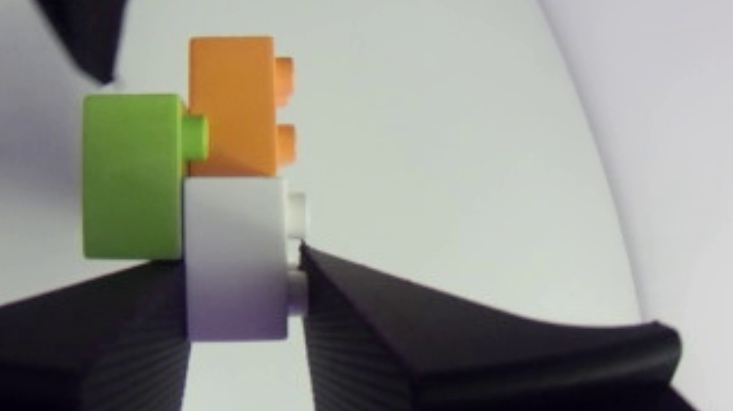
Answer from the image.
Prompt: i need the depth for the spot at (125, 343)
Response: Roughly 0.060 m.

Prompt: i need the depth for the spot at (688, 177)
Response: Roughly 0.608 m.

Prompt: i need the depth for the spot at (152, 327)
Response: Roughly 0.079 m.

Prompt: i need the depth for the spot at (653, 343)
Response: Roughly 0.055 m.

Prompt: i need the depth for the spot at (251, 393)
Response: Roughly 0.202 m.

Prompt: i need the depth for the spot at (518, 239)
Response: Roughly 0.406 m.

